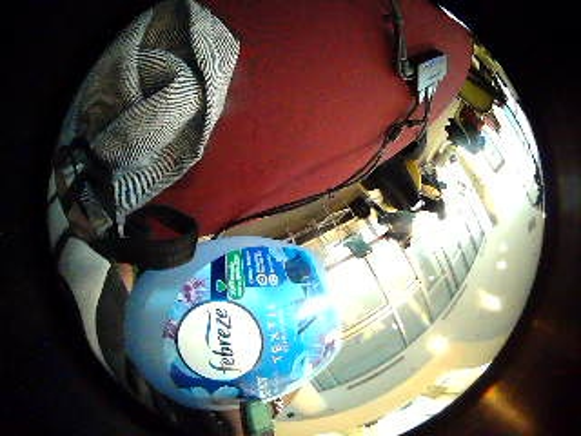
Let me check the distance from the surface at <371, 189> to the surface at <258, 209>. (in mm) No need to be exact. 885 millimetres
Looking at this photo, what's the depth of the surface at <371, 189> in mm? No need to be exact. 858 millimetres
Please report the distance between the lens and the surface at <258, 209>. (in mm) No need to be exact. 201 millimetres
